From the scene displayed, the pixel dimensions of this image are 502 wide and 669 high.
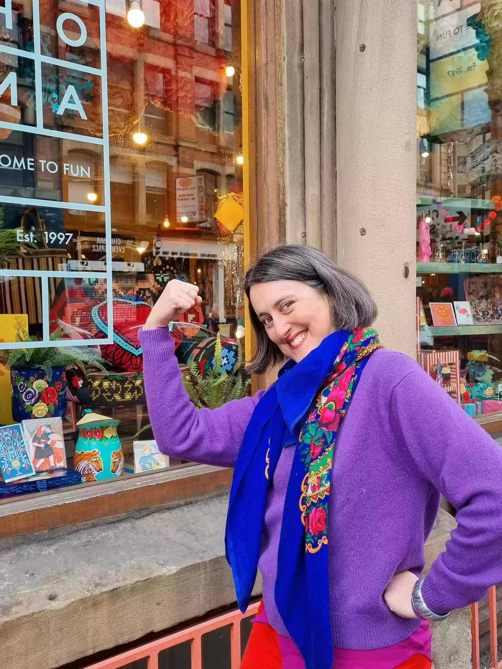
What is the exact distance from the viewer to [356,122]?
2.45 metres

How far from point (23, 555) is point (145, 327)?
102 centimetres

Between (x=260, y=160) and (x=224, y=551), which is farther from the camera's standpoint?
(x=260, y=160)

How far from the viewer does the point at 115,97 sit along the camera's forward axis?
2.59 m

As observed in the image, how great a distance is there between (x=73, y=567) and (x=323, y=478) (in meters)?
1.11

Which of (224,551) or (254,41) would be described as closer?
(224,551)

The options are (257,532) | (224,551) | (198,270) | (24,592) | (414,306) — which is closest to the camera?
(257,532)

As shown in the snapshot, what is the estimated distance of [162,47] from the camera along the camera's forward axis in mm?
2925

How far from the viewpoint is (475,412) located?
3.80m

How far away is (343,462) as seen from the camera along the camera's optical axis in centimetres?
133

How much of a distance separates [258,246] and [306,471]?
157 cm

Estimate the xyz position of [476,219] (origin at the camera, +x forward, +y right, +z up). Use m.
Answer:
(4.15, 1.60, 0.81)

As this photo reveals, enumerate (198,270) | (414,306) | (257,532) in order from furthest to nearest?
(198,270)
(414,306)
(257,532)

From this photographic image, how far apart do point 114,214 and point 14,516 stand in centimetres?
125

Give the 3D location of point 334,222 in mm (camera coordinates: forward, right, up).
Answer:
(2626, 373, 499)

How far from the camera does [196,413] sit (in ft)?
5.47

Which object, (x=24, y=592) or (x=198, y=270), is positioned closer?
(x=24, y=592)

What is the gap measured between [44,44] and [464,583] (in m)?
2.35

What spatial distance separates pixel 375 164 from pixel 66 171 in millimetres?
1249

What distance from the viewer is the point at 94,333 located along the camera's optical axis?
244 cm

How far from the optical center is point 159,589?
2.06 m

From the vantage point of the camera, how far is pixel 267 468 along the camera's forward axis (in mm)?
1478

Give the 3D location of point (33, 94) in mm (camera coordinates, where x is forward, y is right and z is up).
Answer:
(2273, -830, 916)
